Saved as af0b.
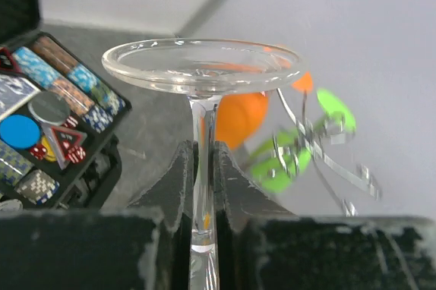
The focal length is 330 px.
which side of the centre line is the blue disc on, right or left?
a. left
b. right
a

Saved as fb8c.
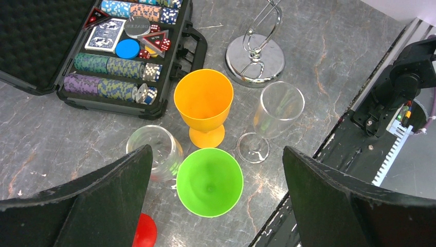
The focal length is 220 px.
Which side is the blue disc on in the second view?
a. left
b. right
a

